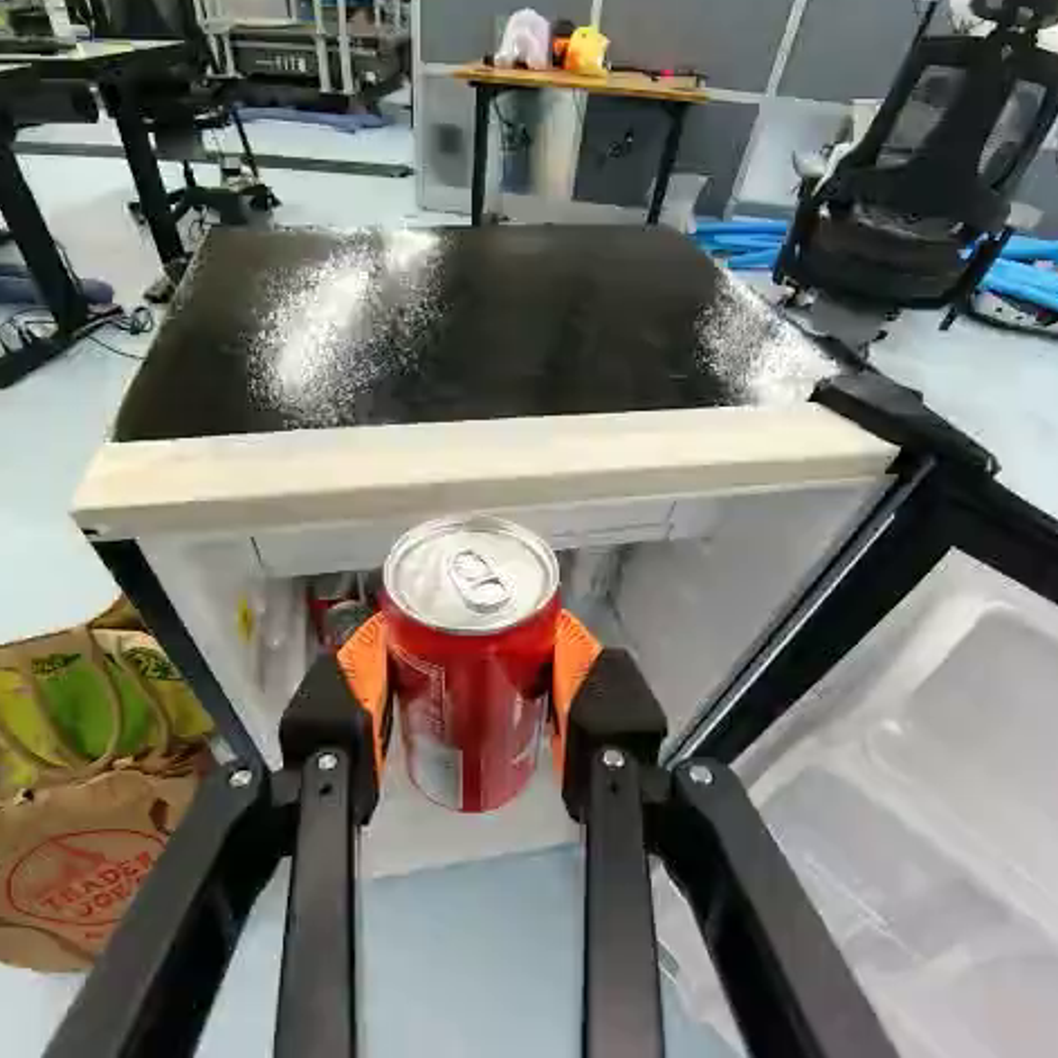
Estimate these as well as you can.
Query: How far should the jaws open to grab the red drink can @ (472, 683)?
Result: About 4.7 centimetres across.
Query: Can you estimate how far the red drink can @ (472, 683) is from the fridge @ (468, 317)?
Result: Roughly 30.7 centimetres.
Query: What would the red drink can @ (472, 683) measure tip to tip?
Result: It measures roughly 10.9 centimetres.
